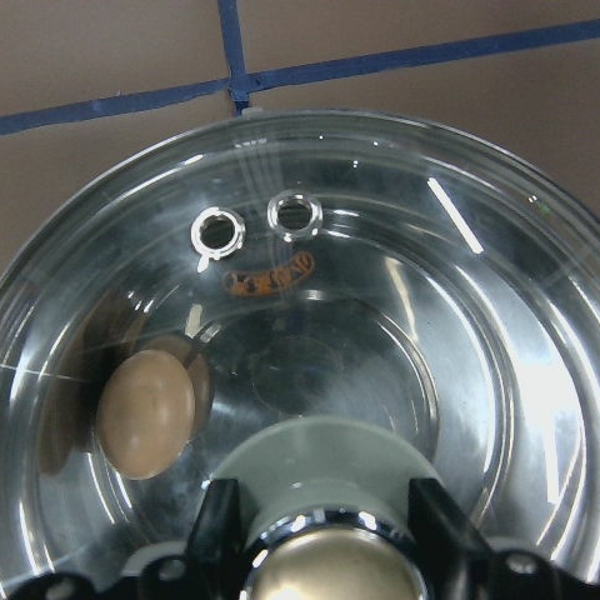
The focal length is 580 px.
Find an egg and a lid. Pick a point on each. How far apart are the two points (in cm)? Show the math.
Egg: at (143, 414), depth ≈ 24.7 cm
Lid: at (478, 288), depth ≈ 23.7 cm
Offset across the image ≈ 15.0 cm
Depth offset = 24.7 - 23.7 = 1.0 cm
Total distance = √(offset across the image² + depth offset²) = √(15.0² + 1.0²) = 15.0 cm
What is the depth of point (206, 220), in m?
0.222
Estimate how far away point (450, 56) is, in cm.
31.3
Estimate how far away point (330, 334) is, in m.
0.276
